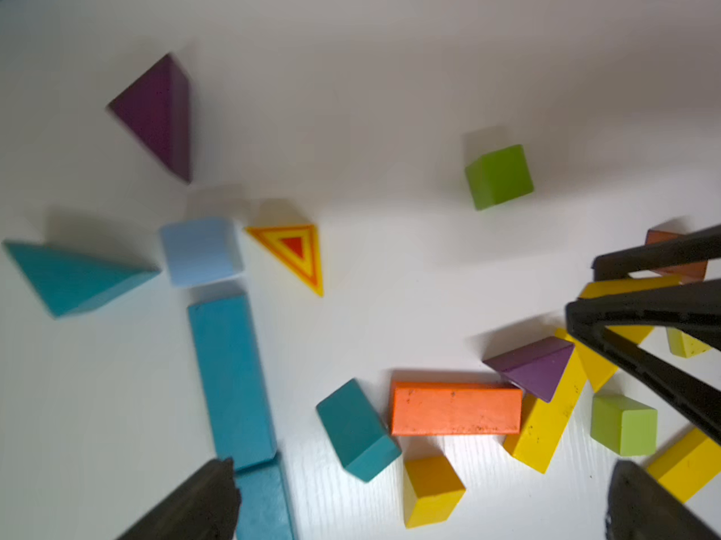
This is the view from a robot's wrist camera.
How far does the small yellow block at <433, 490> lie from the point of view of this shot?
~216 mm
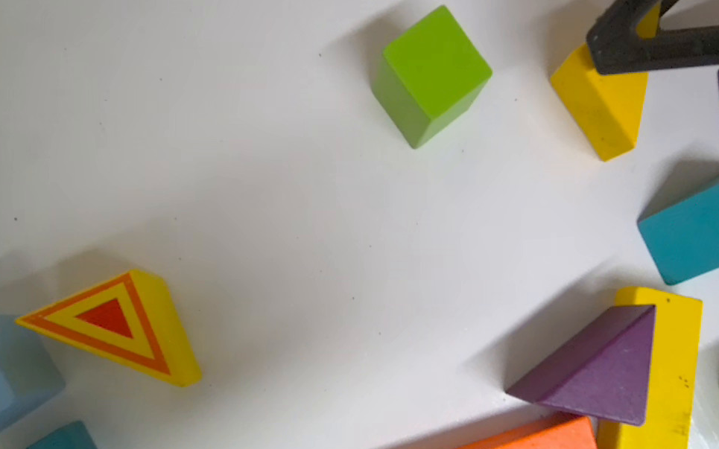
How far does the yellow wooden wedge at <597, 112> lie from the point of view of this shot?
~200 mm
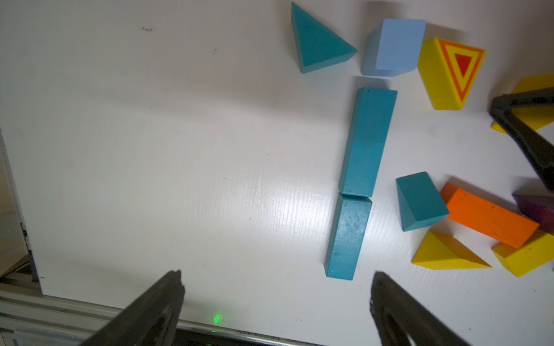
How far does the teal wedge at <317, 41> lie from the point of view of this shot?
~140 mm
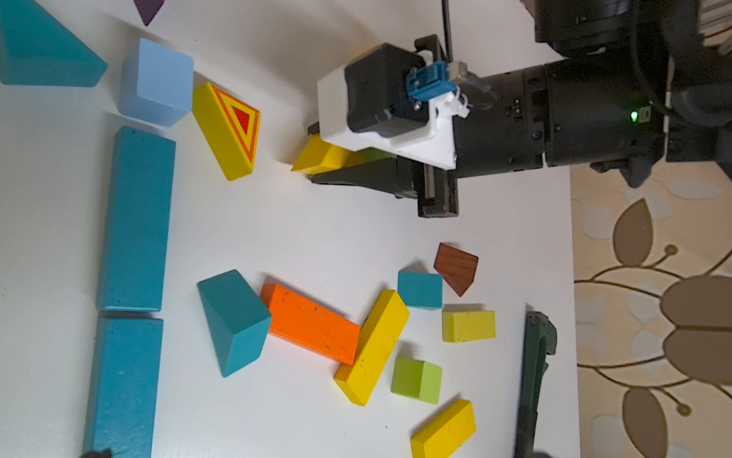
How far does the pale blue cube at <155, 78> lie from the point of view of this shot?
~203 mm
